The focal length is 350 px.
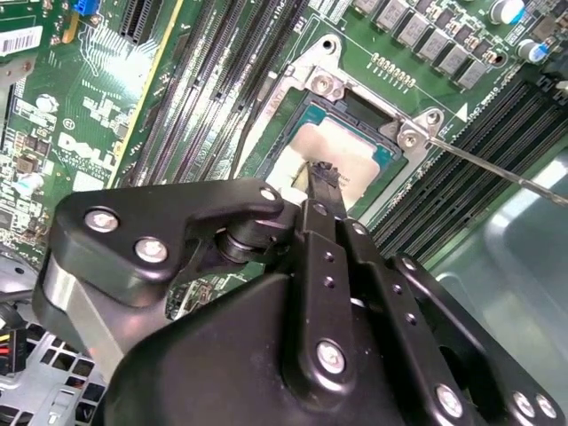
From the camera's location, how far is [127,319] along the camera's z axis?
0.067 metres

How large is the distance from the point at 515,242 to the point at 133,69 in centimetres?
19.1

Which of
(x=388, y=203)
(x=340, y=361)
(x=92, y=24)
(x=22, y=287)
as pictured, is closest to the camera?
(x=340, y=361)

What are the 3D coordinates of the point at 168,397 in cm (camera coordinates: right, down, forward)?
(-1.7, 2.7, 5.1)

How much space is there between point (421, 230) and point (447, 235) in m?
0.016

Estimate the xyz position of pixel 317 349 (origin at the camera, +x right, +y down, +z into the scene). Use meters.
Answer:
(0.006, 0.025, 0.064)

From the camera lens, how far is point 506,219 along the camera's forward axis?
0.177 m

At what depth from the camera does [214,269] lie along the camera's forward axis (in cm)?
10.7

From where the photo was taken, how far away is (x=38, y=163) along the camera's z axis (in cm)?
16.9

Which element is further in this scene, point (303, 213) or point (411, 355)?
point (303, 213)

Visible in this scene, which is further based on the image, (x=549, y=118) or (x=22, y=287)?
(x=22, y=287)

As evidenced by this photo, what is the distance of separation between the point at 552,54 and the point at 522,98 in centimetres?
1.8

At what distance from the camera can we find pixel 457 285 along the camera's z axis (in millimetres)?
185

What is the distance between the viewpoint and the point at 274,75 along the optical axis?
145 millimetres

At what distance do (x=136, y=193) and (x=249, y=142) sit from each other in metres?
0.083

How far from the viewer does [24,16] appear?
0.101 metres

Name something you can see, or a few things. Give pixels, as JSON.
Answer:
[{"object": "thin wire lever", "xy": [497, 169]}]

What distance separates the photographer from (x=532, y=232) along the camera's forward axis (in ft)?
0.535
